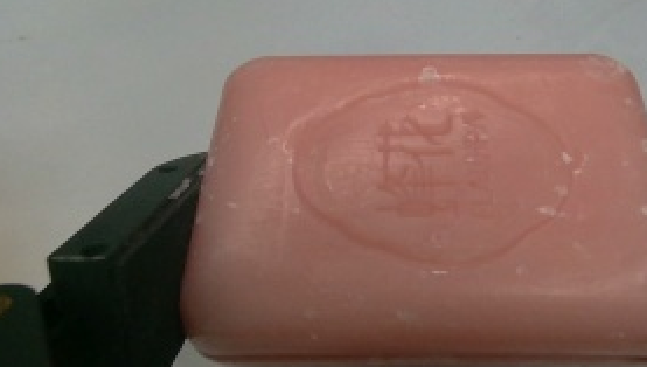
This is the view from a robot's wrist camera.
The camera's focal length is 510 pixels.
Question: Estimate how far point column 171, row 104 lies from point column 286, row 31 in the physical scene. [cm] Roughly is fine. Spell it out.
Answer: five centimetres

Question: What's the camera's distance to point column 262, row 139 in cm? Roughly is fine. Spell it out.
Answer: eight centimetres

Question: Is point column 608, row 160 more distant from the camera than 10 centimetres? (Y/N)
Answer: N

